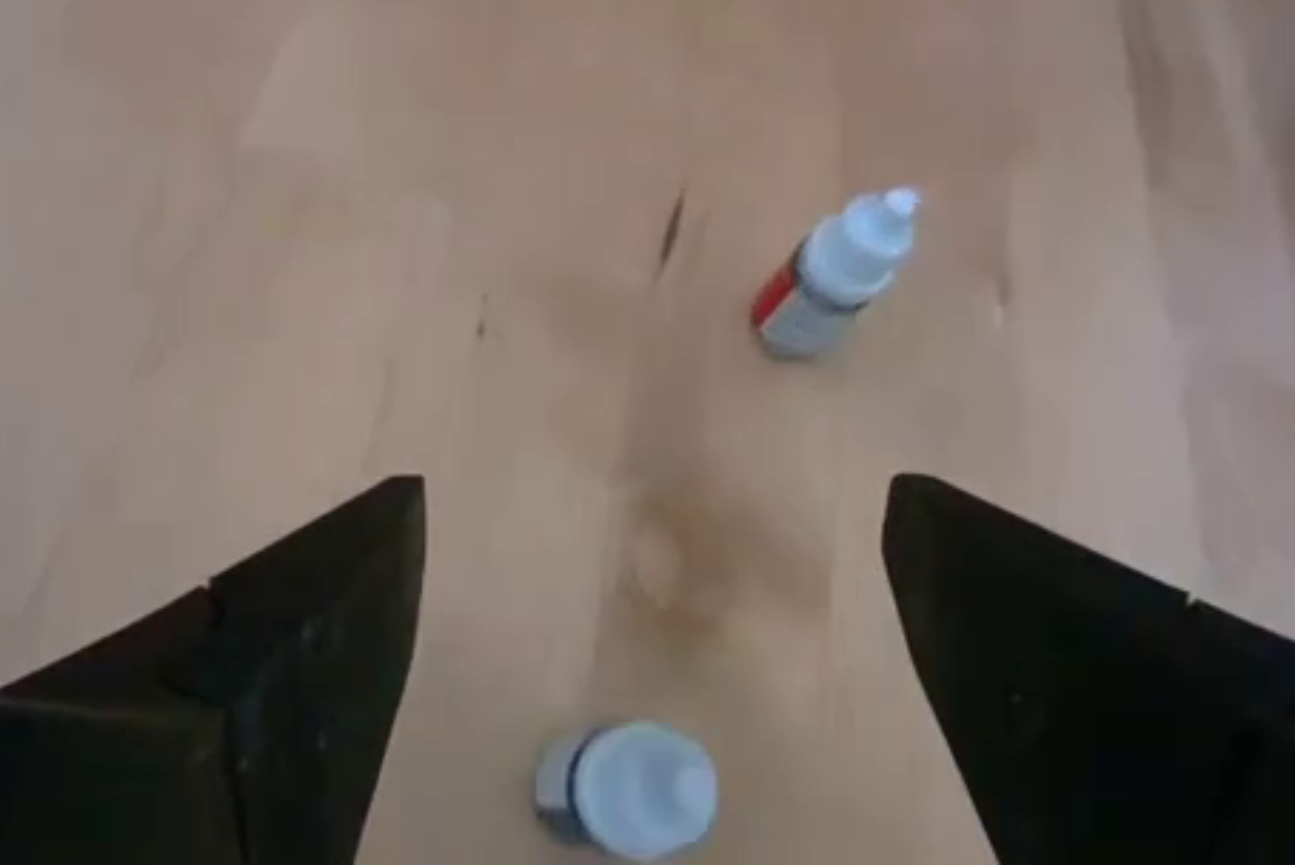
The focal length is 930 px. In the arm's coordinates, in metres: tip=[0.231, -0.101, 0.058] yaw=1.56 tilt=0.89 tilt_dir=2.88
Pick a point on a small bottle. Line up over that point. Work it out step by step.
Small bottle: pixel (626, 789)
Where the gripper would land: (488, 643)
Offset right in the image ≈ 0.012 m
Offset up in the image ≈ -0.026 m
Image right, in the arm's axes = (cos(yaw), sin(yaw)) = (cos(1.56), sin(1.56)) = (0.011, 1.000)
Image up, in the arm's axes = (-sin(yaw), cos(yaw)) = (-1.000, 0.011)
Move = offset right × image right + offset up × image up = 0.012 × (0.011, 1.000) + (-0.026) × (-1.000, 0.011) = (0.026, 0.012) m
New position = tip + move = (0.231, -0.101) + (0.026, 0.012) = (0.257, -0.089) m
Distance to move = √(0.026² + 0.012²) = 0.029 m
Lined up to begin with (within 0.02 m)? 0.029 ≥ 0.02, so no
